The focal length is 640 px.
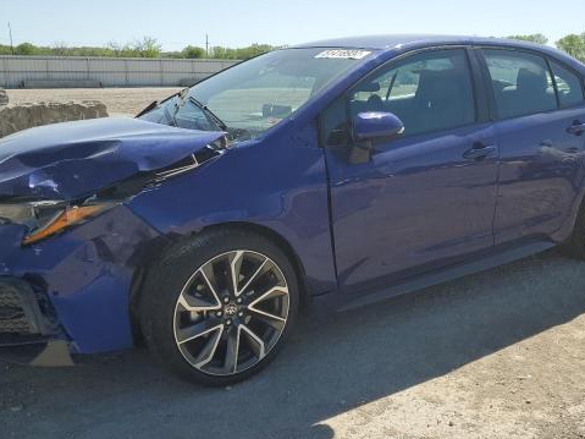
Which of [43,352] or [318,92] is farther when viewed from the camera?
[318,92]

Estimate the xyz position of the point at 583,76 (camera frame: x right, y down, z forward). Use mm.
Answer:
(2150, -1057, 4684)

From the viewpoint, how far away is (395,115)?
11.6ft

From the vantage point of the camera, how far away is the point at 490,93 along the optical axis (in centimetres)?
405

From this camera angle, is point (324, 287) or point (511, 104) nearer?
point (324, 287)

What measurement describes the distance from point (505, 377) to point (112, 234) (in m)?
2.09

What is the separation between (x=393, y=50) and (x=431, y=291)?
1.67m

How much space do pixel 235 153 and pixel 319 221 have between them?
561 mm

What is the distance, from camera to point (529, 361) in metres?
3.44

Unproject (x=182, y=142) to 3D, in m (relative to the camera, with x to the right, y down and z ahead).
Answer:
(-0.53, -0.37, 3.11)

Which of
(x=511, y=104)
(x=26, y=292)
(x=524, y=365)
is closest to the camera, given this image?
(x=26, y=292)

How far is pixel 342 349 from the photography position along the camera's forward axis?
3.60m

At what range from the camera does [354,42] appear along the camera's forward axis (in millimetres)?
4137

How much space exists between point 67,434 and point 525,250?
3.07m

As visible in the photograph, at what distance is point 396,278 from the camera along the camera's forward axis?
370 cm

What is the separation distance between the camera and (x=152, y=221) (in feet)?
9.53

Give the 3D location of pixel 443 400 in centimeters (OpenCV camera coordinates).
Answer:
(73, 88, 307)

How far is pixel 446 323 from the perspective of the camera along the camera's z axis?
3.91 meters

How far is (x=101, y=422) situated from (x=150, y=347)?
392mm

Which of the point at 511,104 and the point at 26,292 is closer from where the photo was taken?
the point at 26,292

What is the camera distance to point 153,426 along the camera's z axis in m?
2.90

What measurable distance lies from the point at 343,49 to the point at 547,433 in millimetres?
2462

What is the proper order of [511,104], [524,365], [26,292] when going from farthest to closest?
[511,104], [524,365], [26,292]
